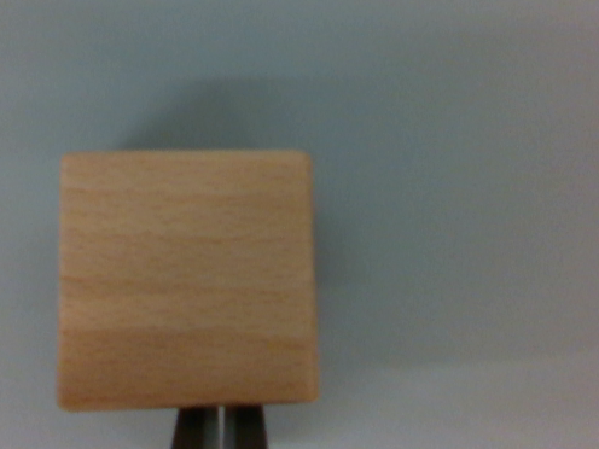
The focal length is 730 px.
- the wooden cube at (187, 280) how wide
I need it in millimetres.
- Roughly 39 millimetres.
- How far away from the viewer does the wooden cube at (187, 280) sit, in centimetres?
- It's roughly 11.4 centimetres from the lens.
